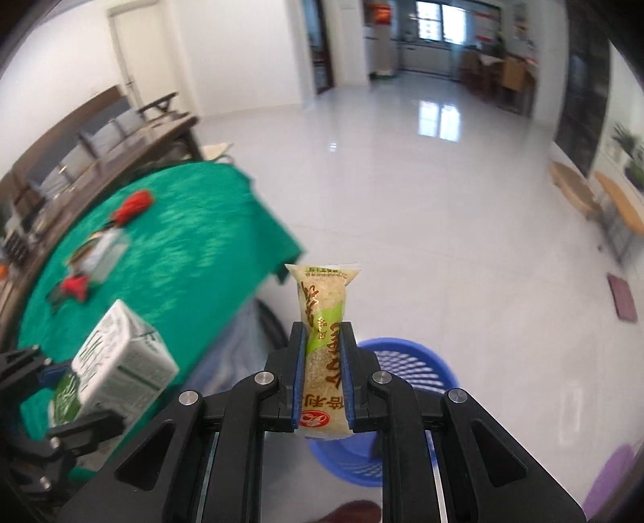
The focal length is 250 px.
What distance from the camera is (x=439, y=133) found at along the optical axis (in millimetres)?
1545

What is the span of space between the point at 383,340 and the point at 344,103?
2553 millimetres

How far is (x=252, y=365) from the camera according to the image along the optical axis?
273mm

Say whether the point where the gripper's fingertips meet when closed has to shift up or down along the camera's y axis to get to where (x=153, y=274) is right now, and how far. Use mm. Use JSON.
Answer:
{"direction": "up", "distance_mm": 25}

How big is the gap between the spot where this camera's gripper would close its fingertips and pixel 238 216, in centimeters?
23.6

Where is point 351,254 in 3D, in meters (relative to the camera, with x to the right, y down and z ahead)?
(0.117, -0.040, 0.878)

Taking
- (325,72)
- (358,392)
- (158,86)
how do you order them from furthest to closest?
(325,72), (158,86), (358,392)

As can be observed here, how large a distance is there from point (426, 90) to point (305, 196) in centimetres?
302.0

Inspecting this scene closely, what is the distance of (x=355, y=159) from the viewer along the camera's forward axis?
133.3cm

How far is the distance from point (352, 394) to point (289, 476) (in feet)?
2.044

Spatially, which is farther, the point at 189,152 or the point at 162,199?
the point at 189,152

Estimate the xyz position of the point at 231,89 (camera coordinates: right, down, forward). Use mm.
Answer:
(-996, -2019, 2176)

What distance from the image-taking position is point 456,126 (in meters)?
1.660

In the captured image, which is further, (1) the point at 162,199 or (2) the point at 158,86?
(2) the point at 158,86

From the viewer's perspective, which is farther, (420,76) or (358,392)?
(420,76)

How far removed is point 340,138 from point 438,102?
1696 mm

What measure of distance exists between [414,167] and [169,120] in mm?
1811

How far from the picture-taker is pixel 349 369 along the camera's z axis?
84 millimetres

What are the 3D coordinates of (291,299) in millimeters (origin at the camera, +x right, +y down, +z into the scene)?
(-89, 105, 787)

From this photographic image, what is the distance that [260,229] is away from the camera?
30.9 centimetres

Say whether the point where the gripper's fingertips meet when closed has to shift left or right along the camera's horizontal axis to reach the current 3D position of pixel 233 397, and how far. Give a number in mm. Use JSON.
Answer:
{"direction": "left", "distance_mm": 28}

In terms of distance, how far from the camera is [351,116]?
1883 millimetres

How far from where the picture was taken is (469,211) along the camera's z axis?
0.962m

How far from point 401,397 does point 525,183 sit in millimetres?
1701

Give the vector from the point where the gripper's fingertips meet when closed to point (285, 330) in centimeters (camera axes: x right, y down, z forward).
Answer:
(-10.0, 15.2, 58.2)

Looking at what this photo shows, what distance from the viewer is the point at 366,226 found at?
0.964 m

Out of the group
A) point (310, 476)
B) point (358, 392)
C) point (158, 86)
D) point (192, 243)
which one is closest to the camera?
point (358, 392)
